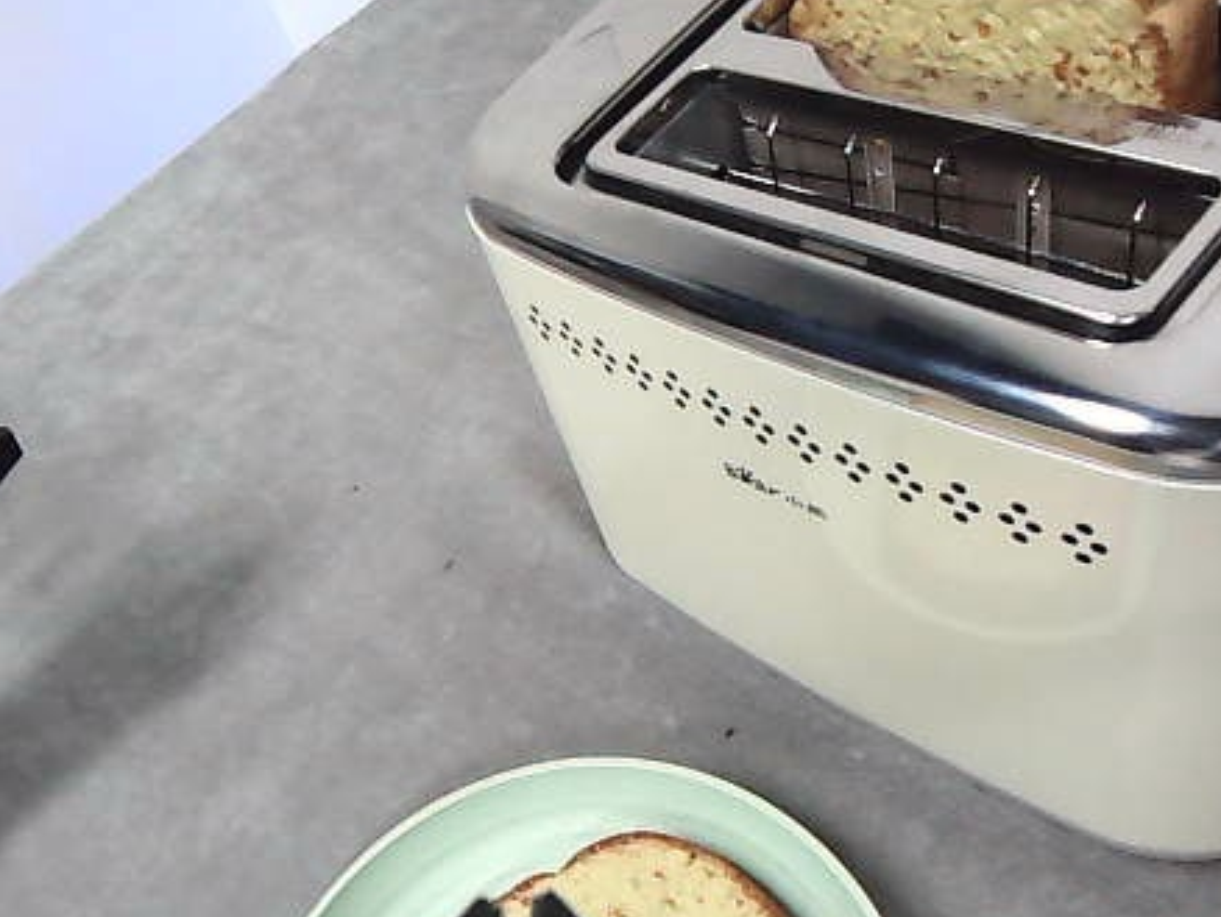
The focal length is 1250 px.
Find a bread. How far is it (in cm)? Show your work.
Location: (1105, 34)
Endpoints: (807, 39), (1214, 39)
Apparent span = 1214 - 807 = 407 px
Physical span: about 9.9 cm
Depth = focal length * physical span / apparent span = 1250 * 9.9 / 407 = 30.4 cm
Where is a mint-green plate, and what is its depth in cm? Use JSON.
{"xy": [508, 829], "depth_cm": 41.3}
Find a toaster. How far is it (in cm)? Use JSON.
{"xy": [979, 411], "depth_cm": 24.9}
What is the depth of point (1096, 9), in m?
0.28
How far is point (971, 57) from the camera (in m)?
0.30
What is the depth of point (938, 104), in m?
0.30
